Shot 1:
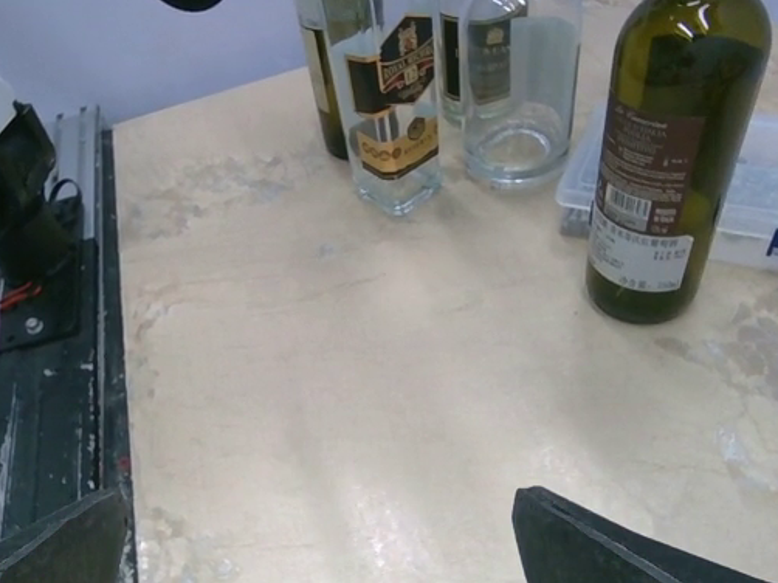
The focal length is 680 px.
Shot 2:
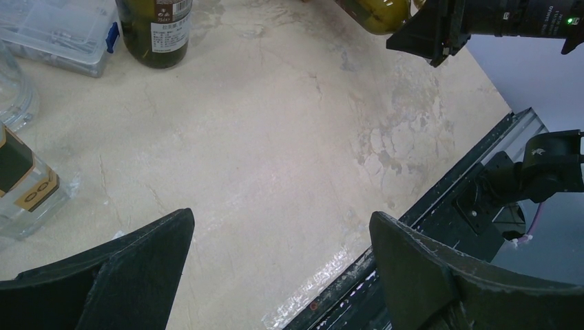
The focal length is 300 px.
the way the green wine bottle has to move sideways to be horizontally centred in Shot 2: right.
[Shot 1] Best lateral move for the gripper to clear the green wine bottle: left.
